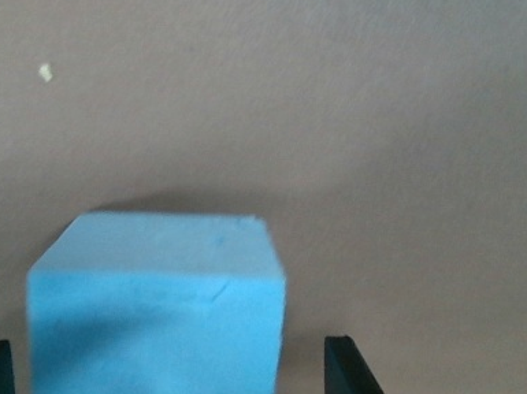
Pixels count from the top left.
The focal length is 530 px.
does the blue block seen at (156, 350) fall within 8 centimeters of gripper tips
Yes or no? Yes
